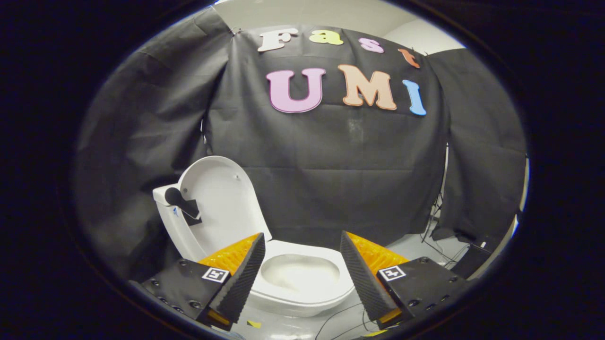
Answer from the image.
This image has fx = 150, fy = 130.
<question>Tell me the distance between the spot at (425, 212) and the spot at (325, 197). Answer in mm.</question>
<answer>847</answer>
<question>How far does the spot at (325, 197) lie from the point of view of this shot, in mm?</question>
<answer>786</answer>
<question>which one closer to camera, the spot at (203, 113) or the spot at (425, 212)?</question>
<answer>spot at (203, 113)</answer>
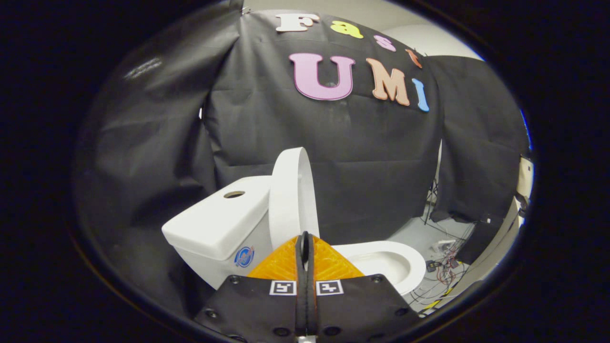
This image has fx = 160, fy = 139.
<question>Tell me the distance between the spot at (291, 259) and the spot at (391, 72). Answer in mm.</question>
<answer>1036</answer>
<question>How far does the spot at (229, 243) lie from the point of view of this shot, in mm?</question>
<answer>160</answer>
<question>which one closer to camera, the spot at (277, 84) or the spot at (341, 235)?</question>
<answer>spot at (277, 84)</answer>
